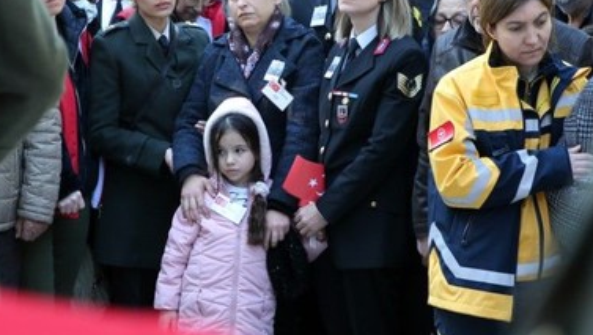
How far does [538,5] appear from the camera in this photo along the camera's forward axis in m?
6.03

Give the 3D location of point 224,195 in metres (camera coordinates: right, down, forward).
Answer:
(-0.28, 0.11, 7.13)

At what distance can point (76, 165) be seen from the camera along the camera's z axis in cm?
731

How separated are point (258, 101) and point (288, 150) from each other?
308 mm

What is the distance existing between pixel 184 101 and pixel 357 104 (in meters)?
0.90

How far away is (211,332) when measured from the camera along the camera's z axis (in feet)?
23.0

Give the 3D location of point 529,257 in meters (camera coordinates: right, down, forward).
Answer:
(0.75, 0.29, 5.96)

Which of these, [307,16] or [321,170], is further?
[307,16]

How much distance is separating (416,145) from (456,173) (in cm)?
98

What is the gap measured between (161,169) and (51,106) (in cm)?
319

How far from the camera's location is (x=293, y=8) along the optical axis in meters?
8.39

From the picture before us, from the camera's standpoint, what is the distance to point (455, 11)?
24.6 ft

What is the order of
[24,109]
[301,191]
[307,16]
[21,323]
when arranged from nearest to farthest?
[21,323] < [24,109] < [301,191] < [307,16]

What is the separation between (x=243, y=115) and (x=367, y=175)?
602mm

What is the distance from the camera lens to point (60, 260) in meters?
7.38

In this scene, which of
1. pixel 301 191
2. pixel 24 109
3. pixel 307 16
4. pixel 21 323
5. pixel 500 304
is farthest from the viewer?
pixel 307 16

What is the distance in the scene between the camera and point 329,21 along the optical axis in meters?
7.89

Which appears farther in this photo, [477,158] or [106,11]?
[106,11]

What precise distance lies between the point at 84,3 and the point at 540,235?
311 centimetres

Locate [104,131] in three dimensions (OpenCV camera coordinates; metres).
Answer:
(-0.77, -0.15, 7.42)

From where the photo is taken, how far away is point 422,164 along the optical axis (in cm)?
660

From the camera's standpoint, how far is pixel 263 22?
7.41 meters

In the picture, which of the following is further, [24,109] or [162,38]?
[162,38]
